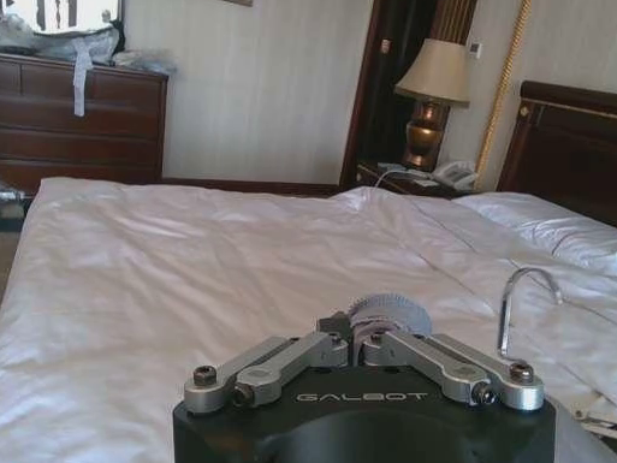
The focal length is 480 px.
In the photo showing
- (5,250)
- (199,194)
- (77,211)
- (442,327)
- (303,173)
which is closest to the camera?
(442,327)

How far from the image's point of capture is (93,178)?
2.927m

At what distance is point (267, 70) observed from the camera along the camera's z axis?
3.593m

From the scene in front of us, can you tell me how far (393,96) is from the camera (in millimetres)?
3838

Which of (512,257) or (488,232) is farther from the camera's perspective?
(488,232)

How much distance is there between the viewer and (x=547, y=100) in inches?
86.70

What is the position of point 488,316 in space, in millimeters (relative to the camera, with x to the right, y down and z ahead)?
(440, 208, 1147)

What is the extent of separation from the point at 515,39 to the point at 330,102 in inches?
67.94

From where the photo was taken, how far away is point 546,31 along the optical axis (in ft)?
7.466

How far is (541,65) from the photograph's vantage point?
230.7 cm

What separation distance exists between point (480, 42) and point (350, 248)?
6.229 ft

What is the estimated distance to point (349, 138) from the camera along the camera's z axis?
404.1 centimetres

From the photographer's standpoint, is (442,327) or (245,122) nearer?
(442,327)

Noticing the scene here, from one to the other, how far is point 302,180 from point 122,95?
1692mm

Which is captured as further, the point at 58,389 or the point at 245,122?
the point at 245,122

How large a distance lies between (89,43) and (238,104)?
1.179 m

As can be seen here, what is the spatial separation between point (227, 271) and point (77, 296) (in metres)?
0.334

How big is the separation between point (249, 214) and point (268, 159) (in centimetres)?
237.6

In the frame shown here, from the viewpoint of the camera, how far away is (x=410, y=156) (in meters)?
2.834

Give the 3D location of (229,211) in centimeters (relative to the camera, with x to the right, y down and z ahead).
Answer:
(-25.9, -6.8, 156.4)

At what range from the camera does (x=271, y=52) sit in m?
3.552

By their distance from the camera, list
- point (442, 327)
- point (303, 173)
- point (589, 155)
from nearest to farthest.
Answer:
point (442, 327)
point (589, 155)
point (303, 173)

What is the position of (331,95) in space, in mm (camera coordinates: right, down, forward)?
(191, -1124, 3877)
